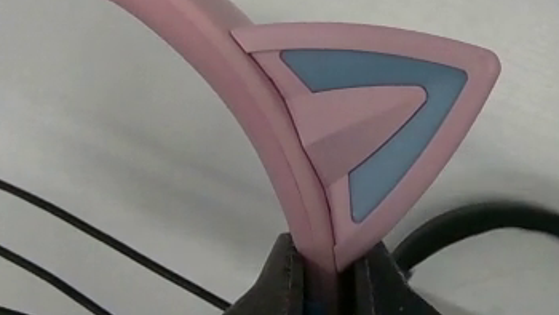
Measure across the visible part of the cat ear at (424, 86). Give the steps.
True size ~ 4.1 cm
Edge pixels: (303, 142), (493, 55)
Size in pixels = sqrt((493 - 303)**2 + (142 - 55)**2) = 209 px
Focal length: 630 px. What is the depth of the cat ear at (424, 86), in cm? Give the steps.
Distance from the camera = focal length * true size / size in pixels = 630 * 4.1 / 209 = 12.4 cm
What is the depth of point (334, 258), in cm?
12.9
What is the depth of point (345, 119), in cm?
12.4
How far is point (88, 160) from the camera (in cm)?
36.8
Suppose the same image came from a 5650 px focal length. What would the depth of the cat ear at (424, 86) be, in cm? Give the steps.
Distance from the camera = focal length * true size / size in pixels = 5650 * 4.1 / 209 = 110.8 cm
